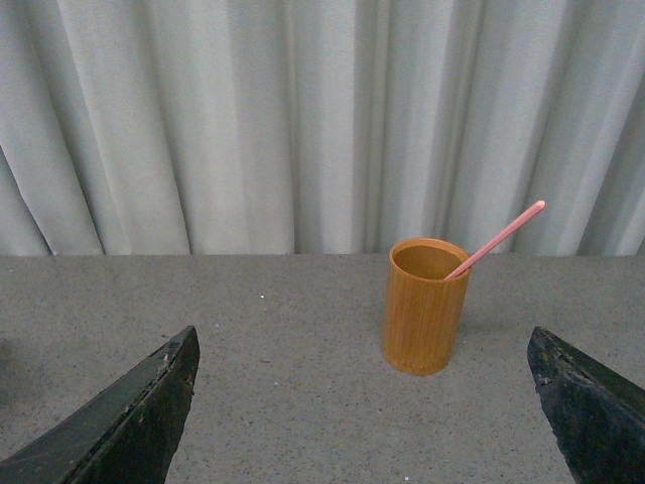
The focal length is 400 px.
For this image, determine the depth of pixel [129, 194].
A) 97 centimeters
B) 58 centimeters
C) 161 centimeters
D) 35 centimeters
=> B
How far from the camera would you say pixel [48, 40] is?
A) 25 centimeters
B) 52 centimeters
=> B
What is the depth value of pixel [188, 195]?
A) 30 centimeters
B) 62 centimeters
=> B
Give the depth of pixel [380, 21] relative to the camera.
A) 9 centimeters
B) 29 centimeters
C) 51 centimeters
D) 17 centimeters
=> C
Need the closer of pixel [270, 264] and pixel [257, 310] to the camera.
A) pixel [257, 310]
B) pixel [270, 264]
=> A
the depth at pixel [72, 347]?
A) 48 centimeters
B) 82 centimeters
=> A
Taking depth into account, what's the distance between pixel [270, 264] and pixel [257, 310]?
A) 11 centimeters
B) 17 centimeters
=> A
